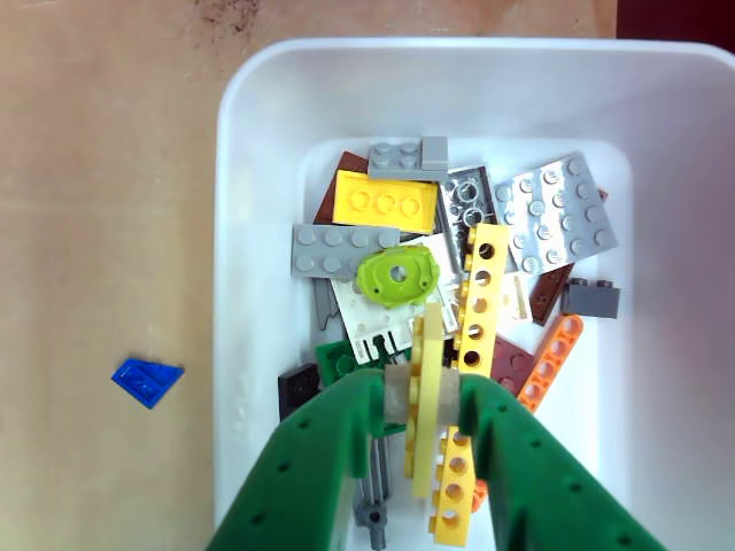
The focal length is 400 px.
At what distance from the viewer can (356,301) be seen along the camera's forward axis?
0.207m

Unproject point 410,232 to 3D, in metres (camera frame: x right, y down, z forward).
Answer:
(0.024, -0.026, 0.211)

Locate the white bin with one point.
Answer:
(263, 230)

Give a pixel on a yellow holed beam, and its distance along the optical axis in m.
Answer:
(480, 311), 0.198 m

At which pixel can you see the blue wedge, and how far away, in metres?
[148,381], 0.238 metres

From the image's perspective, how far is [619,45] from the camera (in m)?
0.146

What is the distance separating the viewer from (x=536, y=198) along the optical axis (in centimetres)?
20.7

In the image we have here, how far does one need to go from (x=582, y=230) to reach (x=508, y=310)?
0.184ft

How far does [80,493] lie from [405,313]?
235mm

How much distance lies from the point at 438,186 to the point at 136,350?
0.663 feet

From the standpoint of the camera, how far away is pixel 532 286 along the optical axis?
0.706 feet

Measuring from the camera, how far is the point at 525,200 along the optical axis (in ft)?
0.679

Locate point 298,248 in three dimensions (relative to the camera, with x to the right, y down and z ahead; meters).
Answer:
(-0.035, -0.017, 0.207)

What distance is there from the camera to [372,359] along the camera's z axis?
20.6cm

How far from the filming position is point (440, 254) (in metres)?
0.206

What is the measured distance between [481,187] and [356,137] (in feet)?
0.238

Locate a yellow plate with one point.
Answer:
[384, 203]

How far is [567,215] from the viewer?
8.14 inches
